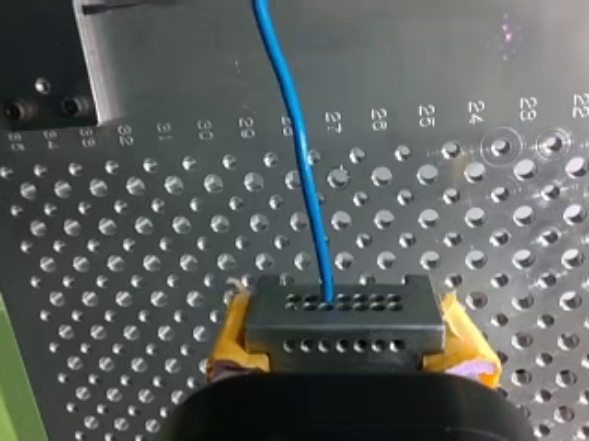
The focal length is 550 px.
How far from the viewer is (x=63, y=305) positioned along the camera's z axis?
1.020 ft

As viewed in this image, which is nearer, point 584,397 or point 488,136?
point 488,136

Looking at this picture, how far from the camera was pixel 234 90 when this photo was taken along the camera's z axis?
249 millimetres

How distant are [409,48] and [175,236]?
14.2 cm

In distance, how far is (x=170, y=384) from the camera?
31.0cm

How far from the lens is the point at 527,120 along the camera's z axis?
221mm

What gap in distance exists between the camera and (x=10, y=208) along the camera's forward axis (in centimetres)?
29.9

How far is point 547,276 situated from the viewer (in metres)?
0.239

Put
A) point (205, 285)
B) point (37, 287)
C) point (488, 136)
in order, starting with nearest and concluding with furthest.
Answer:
1. point (488, 136)
2. point (205, 285)
3. point (37, 287)

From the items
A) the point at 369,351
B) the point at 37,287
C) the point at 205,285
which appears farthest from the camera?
the point at 37,287

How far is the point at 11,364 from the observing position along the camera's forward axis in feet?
1.097

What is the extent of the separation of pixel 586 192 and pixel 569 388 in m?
0.095

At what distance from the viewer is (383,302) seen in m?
0.117

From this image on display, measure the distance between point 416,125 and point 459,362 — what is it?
0.468ft

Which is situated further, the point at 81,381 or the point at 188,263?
the point at 81,381

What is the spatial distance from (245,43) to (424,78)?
7.7 centimetres

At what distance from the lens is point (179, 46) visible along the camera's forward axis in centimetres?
24.9

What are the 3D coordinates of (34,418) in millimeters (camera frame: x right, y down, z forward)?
(-157, 120, 345)

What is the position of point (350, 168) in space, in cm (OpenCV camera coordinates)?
(2.5, -2.3, 24.6)

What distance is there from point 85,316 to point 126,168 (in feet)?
0.299

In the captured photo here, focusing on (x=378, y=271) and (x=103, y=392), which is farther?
(x=103, y=392)

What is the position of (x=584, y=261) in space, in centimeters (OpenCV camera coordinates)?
(12.5, 1.8, 23.2)

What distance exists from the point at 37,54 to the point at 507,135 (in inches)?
8.32
